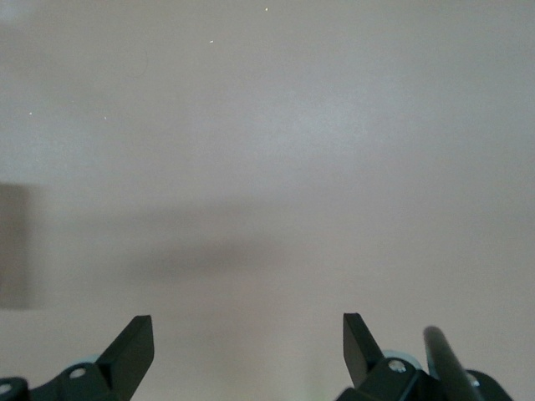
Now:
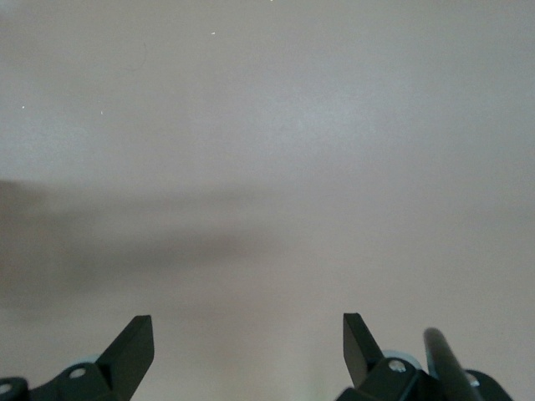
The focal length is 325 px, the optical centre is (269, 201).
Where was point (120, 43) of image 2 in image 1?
[123, 52]
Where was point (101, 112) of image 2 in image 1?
[104, 117]
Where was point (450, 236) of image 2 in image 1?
[443, 234]
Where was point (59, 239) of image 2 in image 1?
[63, 240]
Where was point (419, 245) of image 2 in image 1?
[413, 243]
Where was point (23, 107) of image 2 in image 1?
[31, 113]
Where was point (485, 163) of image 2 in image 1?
[475, 162]
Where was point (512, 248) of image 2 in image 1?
[504, 245]
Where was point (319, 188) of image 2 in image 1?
[314, 188]
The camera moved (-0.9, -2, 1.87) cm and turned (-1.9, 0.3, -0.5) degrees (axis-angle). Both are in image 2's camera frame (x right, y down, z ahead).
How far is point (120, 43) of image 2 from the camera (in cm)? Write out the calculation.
Match in image 1: (123, 52)
Lens distortion: small
Corrected for the turn = (123, 52) rotated by (1.9, -0.3, 0.5) degrees = (120, 37)
Parallax in y = 37 − 43 = -6 px, too small to triangulate
Estimated depth ≈ 55.1 cm
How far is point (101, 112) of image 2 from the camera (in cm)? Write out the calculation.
Match in image 1: (104, 117)
Lens distortion: small
Corrected for the turn = (104, 117) rotated by (1.9, -0.3, 0.5) degrees = (101, 104)
Parallax in y = 104 − 112 = -8 px, too small to triangulate
Estimated depth ≈ 56.7 cm
